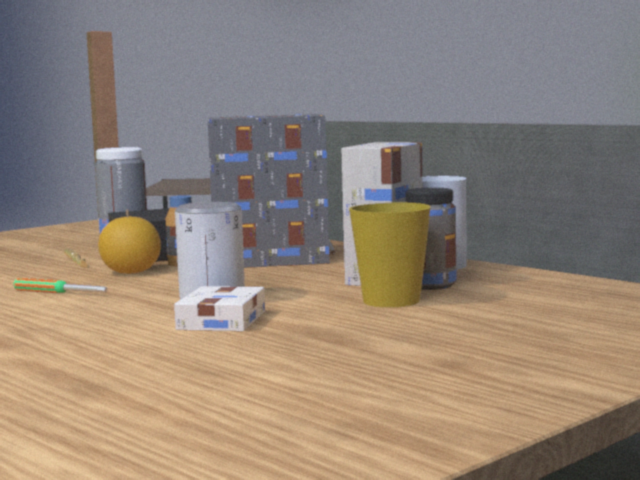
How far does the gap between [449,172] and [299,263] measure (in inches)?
19.32

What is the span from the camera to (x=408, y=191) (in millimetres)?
1179

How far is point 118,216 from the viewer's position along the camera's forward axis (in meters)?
1.471

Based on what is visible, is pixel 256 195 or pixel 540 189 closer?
pixel 256 195

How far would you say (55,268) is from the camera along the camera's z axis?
1.396 meters

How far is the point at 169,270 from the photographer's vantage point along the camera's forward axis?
1355 millimetres

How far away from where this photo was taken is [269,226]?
135.2cm

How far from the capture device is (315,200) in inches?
53.30

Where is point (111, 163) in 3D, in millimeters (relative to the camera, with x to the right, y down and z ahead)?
(-314, -115, 1532)

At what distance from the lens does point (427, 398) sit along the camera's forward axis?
782mm

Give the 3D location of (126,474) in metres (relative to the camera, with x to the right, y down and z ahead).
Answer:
(-0.123, 0.149, 0.647)

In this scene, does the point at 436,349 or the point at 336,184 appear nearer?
the point at 436,349

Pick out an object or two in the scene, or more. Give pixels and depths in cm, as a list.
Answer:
- box (220,308): 101.0 cm
- screwdriver (52,286): 121.9 cm

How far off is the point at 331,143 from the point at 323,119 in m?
0.634

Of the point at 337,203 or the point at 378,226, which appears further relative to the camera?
the point at 337,203

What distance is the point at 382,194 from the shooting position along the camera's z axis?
118.3 cm

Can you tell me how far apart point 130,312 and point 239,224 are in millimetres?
153

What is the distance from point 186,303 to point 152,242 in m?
0.317
